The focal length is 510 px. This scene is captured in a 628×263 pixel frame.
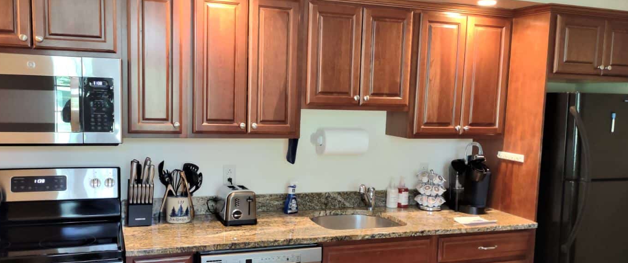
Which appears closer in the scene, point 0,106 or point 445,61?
point 0,106

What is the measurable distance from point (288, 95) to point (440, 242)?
114cm

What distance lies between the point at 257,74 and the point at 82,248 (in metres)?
1.16

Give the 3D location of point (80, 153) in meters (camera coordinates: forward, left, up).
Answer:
(2.65, 1.23, -0.12)

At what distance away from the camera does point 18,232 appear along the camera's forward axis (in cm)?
238

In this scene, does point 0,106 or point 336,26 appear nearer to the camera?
point 0,106

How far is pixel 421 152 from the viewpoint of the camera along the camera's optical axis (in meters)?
3.37

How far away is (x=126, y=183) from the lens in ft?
9.08

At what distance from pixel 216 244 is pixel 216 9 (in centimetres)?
115

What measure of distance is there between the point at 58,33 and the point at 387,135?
6.42 feet

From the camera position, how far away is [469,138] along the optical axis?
316 centimetres

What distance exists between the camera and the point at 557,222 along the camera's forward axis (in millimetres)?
2886

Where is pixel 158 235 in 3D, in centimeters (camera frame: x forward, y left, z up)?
(241, 74, -50)

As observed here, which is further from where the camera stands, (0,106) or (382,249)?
(382,249)

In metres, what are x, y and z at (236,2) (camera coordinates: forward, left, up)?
(2.56, 0.39, 0.65)

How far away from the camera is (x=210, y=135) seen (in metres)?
2.61

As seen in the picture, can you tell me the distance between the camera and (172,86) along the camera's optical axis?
251cm

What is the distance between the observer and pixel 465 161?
329 cm

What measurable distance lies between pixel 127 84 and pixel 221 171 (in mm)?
760

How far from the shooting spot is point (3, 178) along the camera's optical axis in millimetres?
2483

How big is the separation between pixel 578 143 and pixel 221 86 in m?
1.95
